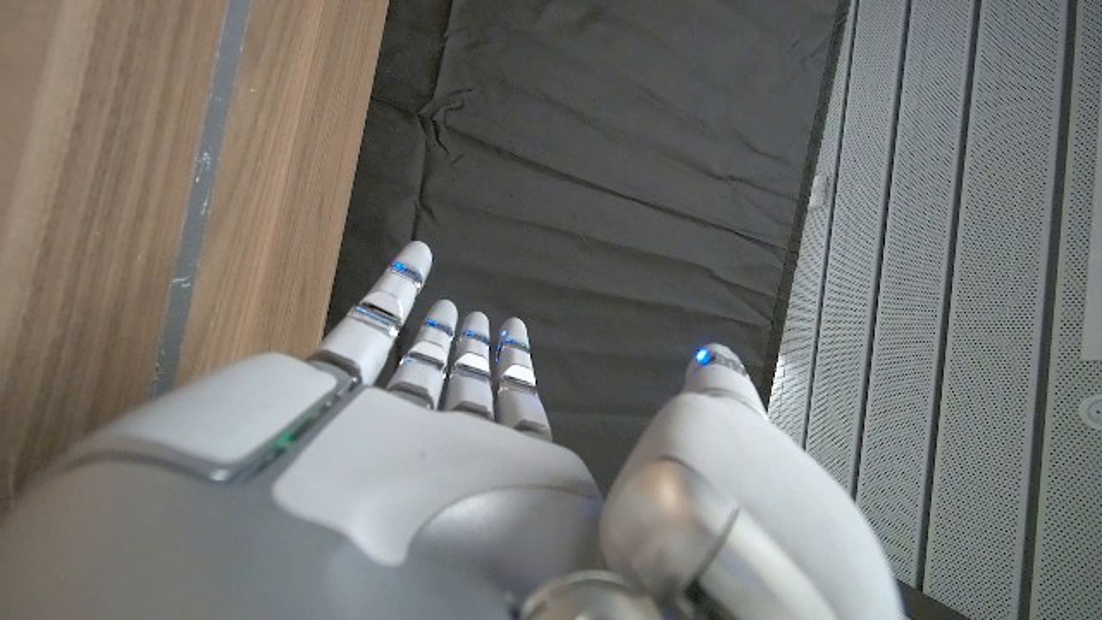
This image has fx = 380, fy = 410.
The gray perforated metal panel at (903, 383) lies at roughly 119.9 centimetres from the camera.
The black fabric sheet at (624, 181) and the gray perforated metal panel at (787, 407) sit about 133.0 centimetres from each other.
